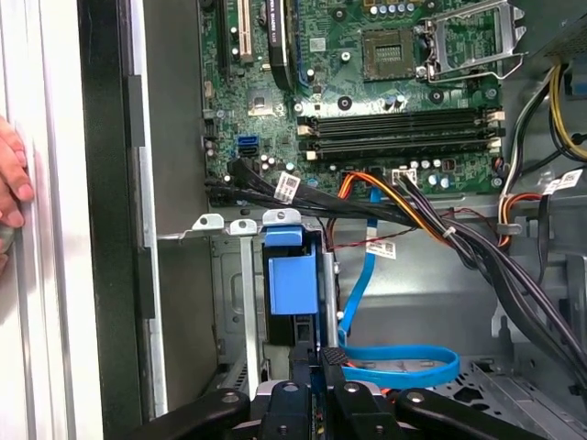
depth of the drive cage at (233,303)
In inches, please. Number only. -> 12.8
What depth would a depth sensor at the camera report for pixel (329,34) in inches? Number only. -> 12.0
In the actual world, pixel (265,47) is how far from the drive cage at (233,303) in inches? Number only. -> 8.8
Give me the range from the camera to pixel (273,201). In inches, please. Number only. -> 9.8
